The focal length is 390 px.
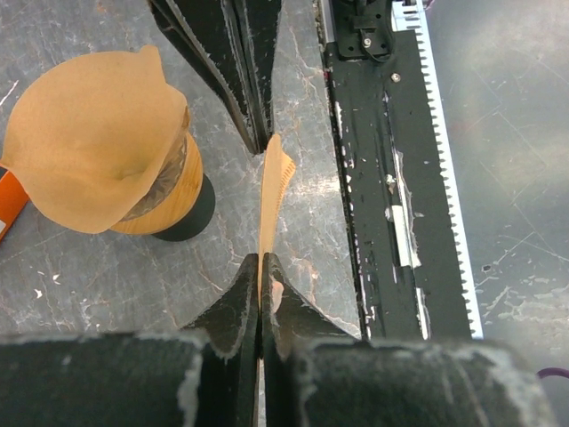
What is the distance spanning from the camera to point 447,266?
1.449ft

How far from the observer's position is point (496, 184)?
0.461 m

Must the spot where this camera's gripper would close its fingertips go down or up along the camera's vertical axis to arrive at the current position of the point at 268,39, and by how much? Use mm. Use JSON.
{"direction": "up", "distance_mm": 83}

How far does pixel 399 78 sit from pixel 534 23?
19.4 cm

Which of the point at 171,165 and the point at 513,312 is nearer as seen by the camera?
the point at 171,165

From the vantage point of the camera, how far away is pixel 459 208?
45.4 centimetres

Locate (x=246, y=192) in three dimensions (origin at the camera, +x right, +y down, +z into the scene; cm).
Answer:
(-4.4, -2.4, 44.3)

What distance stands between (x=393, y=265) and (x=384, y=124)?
16.7cm

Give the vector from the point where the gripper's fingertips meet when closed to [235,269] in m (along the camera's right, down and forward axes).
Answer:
(-0.047, 0.044, 0.281)

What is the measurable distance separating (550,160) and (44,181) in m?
0.524

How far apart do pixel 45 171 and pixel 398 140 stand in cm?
37.0

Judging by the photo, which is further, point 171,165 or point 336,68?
point 336,68

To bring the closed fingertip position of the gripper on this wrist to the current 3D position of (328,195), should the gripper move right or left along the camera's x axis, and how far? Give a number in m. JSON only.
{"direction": "right", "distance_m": 0.059}

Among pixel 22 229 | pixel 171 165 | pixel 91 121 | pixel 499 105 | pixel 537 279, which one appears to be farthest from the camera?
pixel 499 105

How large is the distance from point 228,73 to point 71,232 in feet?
1.193

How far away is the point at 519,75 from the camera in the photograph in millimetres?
485

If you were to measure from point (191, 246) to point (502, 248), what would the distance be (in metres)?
0.355

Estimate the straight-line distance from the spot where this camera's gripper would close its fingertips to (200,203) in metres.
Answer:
0.269

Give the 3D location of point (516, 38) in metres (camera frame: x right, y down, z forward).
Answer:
(0.290, -0.219, 0.492)

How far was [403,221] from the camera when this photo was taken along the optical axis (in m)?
0.448

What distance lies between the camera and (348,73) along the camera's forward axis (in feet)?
1.547

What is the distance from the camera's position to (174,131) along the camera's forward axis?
0.726 ft

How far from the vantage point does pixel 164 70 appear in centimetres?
45.8

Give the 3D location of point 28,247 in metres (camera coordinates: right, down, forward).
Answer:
(-0.288, 0.039, 0.417)

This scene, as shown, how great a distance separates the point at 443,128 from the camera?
468 mm

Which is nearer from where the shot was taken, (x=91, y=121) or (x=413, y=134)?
(x=91, y=121)

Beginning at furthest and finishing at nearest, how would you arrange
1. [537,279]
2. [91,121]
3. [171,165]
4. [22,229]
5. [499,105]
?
[499,105], [537,279], [22,229], [91,121], [171,165]
